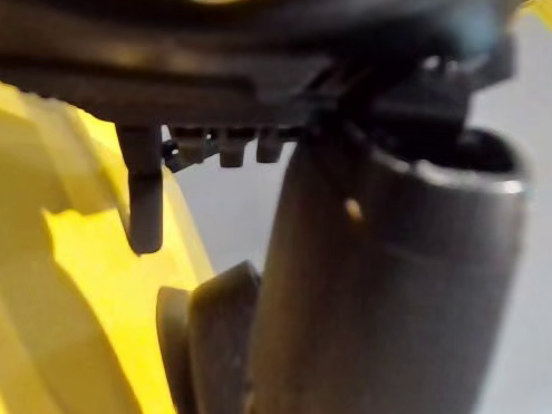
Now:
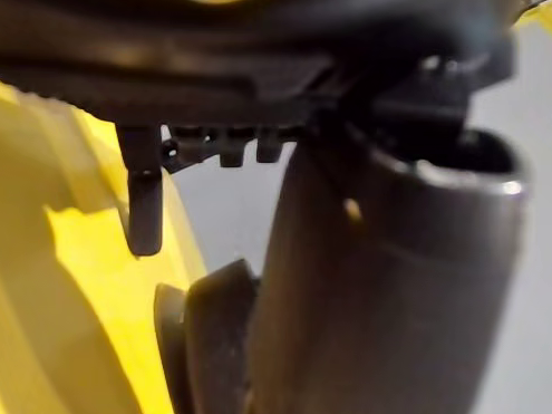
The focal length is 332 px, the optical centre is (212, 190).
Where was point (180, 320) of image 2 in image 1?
[183, 323]
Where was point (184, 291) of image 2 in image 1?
[188, 293]
